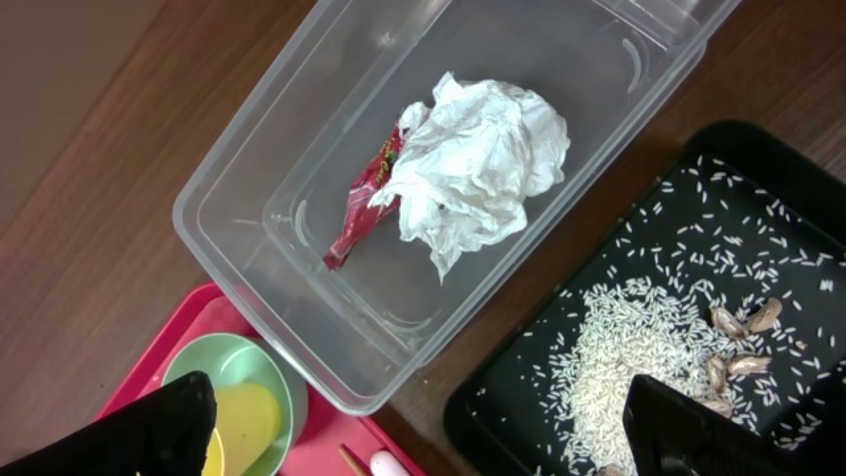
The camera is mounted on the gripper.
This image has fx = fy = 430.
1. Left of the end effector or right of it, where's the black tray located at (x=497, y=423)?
right
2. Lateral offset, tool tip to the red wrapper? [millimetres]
44 to the left
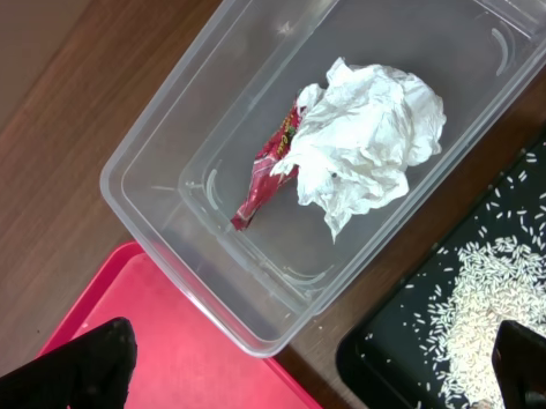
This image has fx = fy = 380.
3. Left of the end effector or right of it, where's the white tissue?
right
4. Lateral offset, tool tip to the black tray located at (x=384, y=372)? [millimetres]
59 to the right
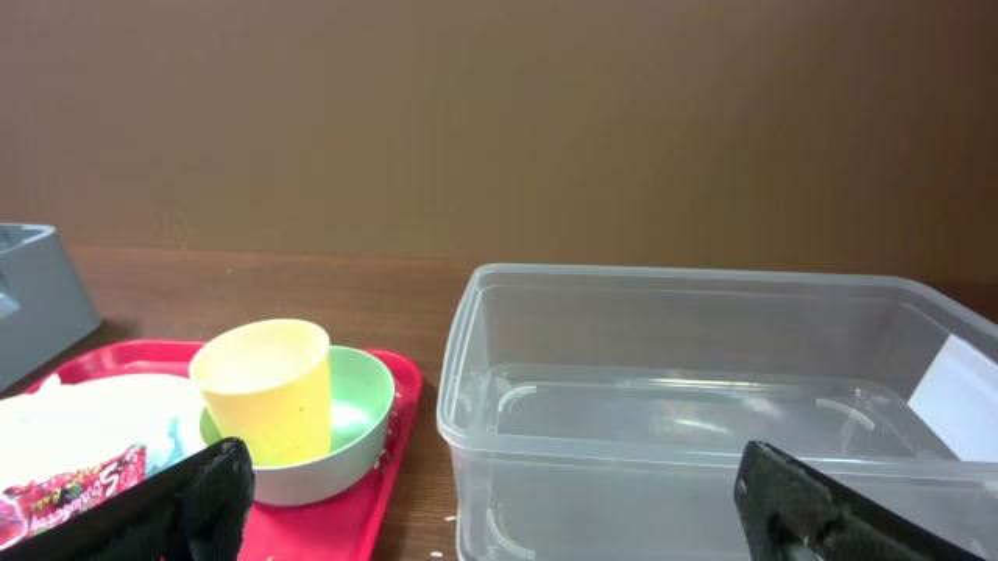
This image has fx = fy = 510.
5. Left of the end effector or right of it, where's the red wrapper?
left
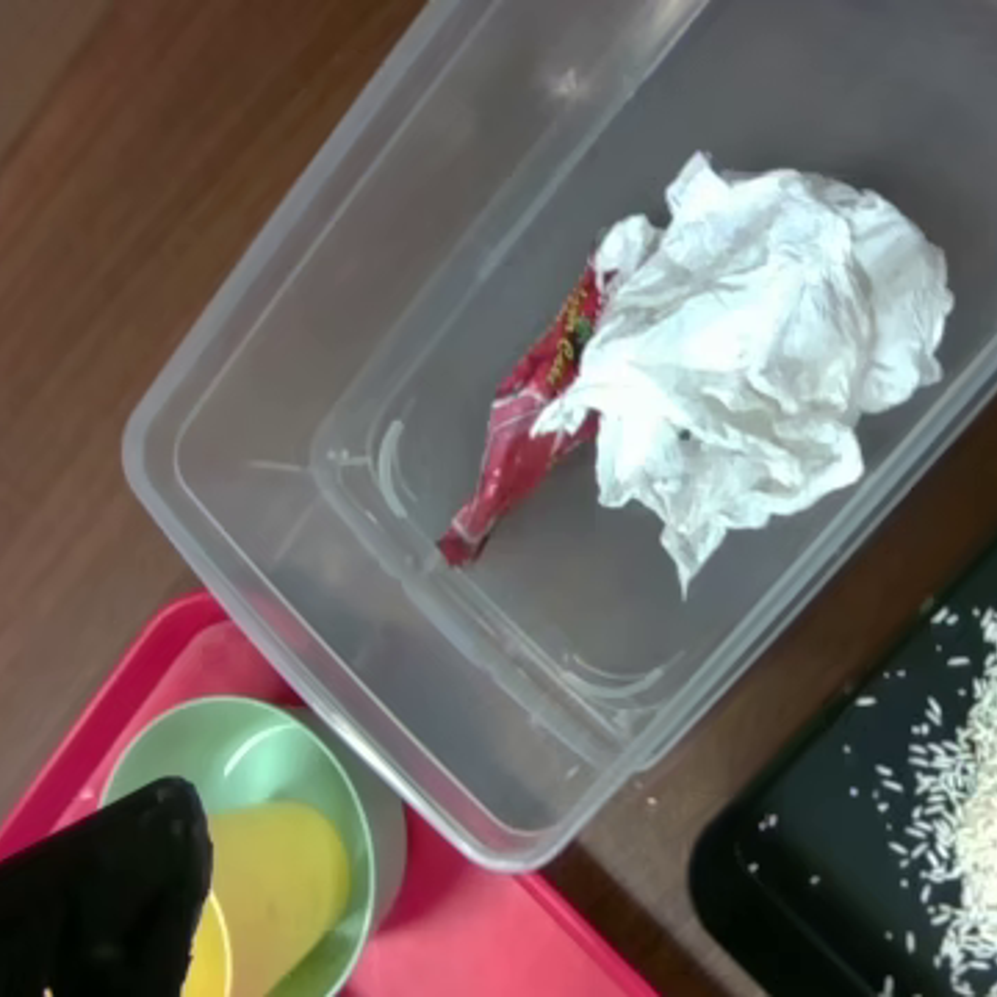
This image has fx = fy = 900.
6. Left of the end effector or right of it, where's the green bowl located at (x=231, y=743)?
left
